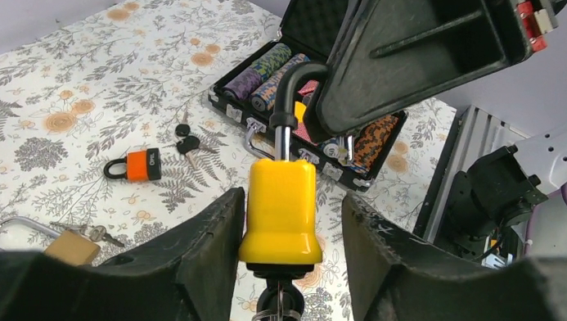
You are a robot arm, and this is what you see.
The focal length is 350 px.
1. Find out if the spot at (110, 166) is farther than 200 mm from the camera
yes
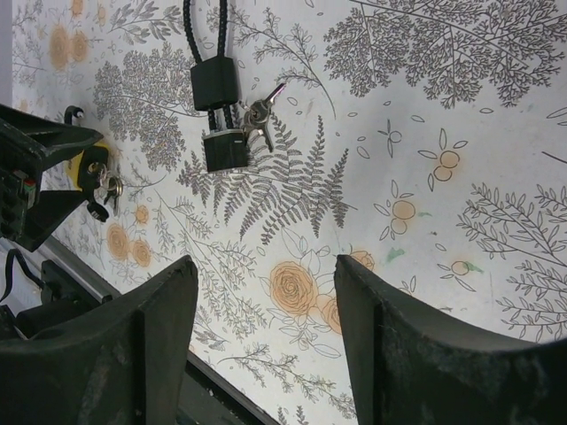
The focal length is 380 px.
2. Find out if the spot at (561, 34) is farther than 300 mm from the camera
no
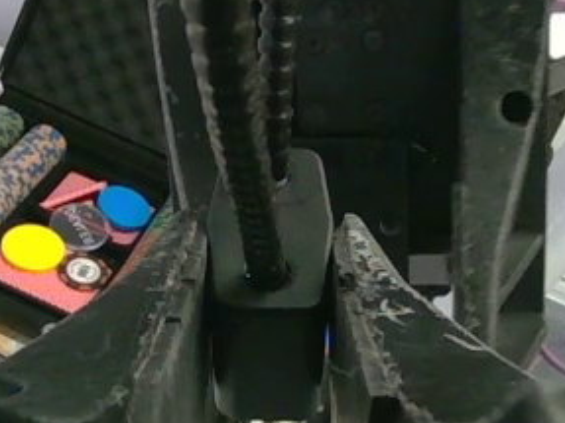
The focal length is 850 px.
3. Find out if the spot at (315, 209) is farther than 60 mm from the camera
yes
